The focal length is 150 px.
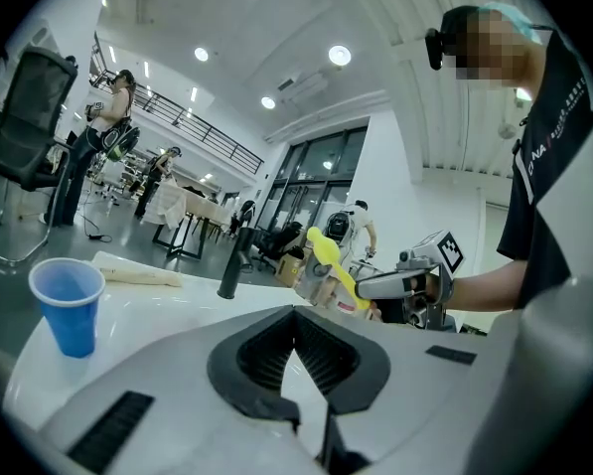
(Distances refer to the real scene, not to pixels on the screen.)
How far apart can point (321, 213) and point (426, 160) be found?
2.50m

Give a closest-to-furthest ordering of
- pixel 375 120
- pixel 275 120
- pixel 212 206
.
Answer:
1. pixel 212 206
2. pixel 375 120
3. pixel 275 120

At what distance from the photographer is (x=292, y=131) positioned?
5.00 metres

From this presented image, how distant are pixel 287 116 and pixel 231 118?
6.905 ft

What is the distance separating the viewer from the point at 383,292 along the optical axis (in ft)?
0.59

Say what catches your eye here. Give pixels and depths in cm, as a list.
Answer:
- brush (332, 259): 19.5 cm

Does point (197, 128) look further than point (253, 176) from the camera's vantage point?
No

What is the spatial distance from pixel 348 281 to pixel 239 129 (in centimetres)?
666.5

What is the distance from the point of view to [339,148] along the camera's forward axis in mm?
3829

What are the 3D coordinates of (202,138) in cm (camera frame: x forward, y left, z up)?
(413.3, 329.1, 345.6)

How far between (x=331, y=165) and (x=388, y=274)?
4.34 meters

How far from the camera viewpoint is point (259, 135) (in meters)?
5.44

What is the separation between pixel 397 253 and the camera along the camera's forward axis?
2.06 m

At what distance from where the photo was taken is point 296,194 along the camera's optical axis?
4465 mm

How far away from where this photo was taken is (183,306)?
0.23 meters

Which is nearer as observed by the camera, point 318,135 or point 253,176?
point 318,135

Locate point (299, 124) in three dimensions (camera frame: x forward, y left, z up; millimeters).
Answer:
(4570, -121, 4007)

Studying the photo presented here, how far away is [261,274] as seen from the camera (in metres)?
2.50
